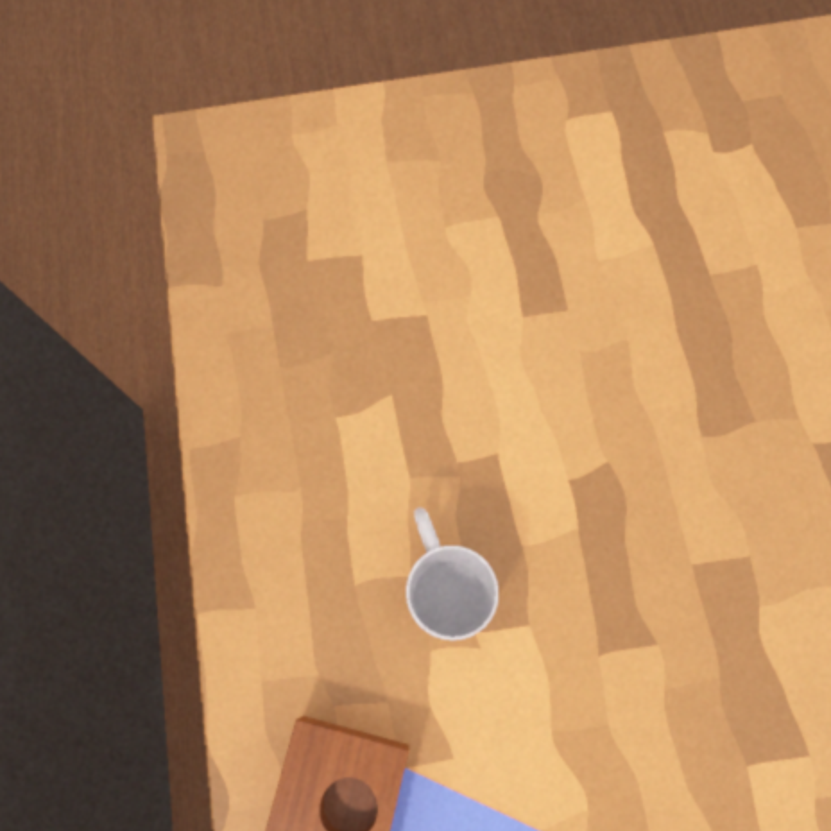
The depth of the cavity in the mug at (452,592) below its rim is 60mm.
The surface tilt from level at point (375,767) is 0 degrees.
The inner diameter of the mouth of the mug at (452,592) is 69mm.
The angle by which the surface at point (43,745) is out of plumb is 0 degrees.
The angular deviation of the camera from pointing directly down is 17 degrees.
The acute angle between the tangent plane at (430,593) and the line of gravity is 90 degrees.
